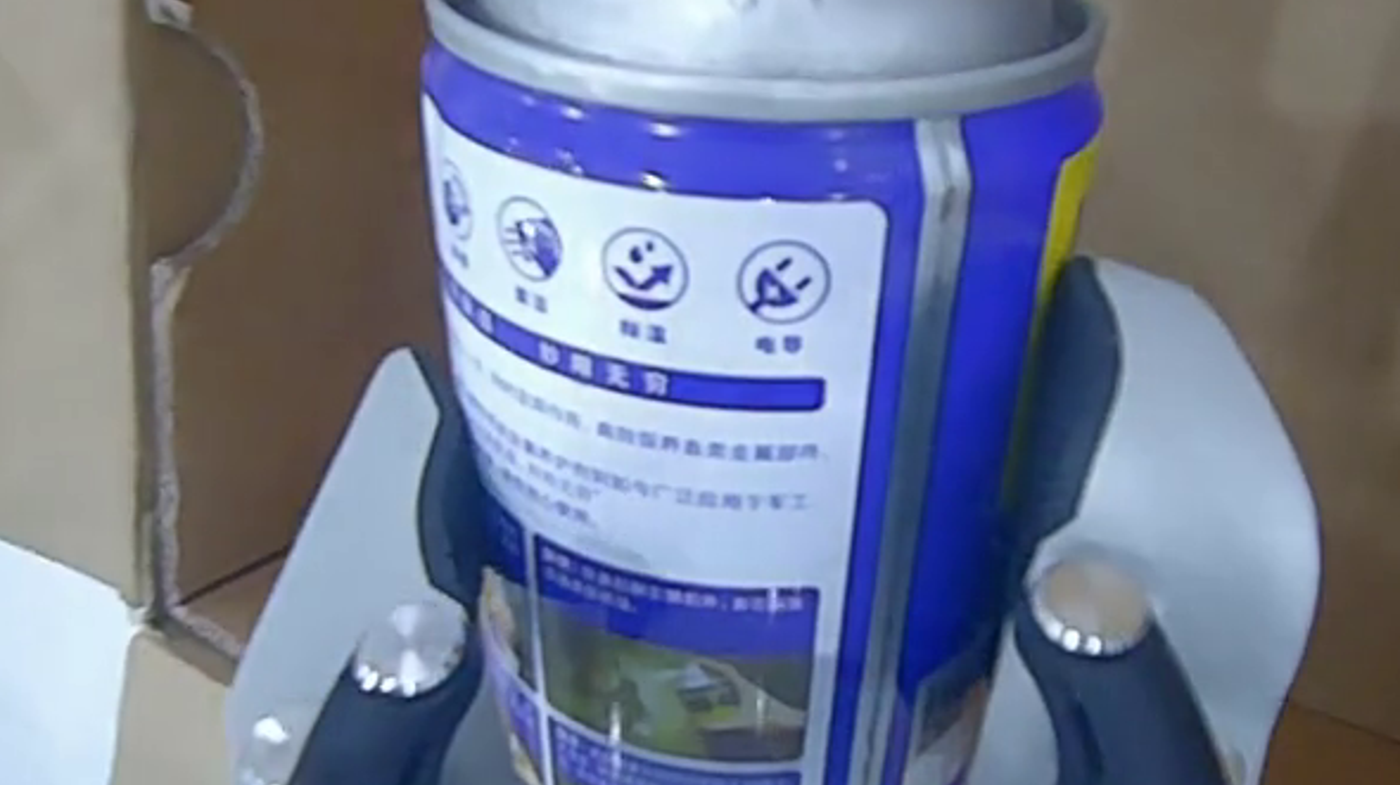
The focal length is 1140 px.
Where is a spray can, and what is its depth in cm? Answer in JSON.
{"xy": [755, 107], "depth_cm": 8.5}
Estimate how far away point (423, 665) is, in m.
0.084
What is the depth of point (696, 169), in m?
0.086
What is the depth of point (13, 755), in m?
1.912
